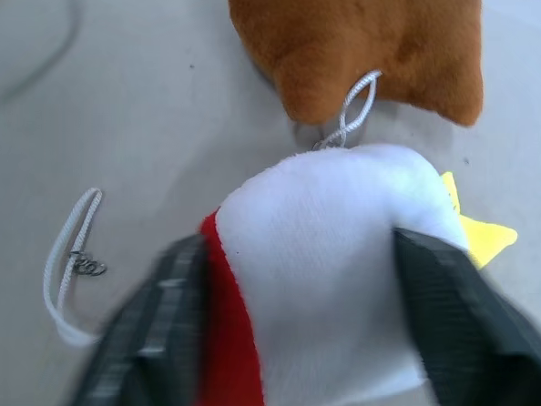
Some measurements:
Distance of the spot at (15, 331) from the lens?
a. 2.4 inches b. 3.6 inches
b.
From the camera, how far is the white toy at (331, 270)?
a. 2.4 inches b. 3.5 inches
b.
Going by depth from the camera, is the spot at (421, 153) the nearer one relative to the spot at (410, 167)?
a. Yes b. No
b.
